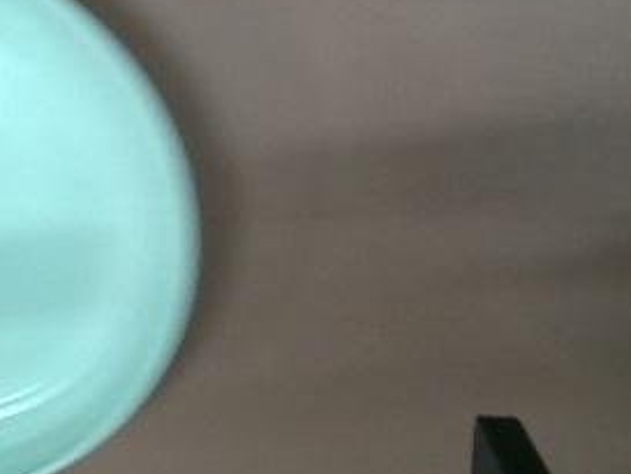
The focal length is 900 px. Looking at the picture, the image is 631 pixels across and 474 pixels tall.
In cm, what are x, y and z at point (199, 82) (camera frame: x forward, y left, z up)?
(29.7, 3.9, 5.2)

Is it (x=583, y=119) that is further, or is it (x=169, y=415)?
(x=169, y=415)

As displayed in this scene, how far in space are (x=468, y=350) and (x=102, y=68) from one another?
16.8 cm

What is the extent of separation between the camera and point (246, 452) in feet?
1.15

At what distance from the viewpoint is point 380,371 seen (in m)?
0.34

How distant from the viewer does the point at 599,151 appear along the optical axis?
1.041ft

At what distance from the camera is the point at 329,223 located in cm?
31.9

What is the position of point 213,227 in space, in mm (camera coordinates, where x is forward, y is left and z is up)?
(316, 36, 4)

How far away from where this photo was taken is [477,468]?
0.15m

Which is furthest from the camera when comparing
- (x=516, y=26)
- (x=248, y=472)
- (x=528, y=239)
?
(x=248, y=472)

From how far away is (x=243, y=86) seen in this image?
0.981 feet

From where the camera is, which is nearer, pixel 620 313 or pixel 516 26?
pixel 516 26

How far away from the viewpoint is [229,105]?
0.30 m

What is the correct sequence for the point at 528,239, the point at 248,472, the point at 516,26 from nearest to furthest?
the point at 516,26 < the point at 528,239 < the point at 248,472

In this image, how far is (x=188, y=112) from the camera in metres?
0.30

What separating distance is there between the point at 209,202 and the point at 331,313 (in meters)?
0.06

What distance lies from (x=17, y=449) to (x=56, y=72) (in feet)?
0.44

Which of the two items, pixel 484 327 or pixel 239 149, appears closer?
pixel 239 149

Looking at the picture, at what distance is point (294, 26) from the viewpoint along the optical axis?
29.3 centimetres

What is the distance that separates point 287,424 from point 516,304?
9.6 centimetres

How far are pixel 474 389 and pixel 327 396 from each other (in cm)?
5.5

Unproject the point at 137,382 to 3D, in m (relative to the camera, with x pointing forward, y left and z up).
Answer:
(0.311, 0.061, -0.049)

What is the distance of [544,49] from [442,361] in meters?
0.12
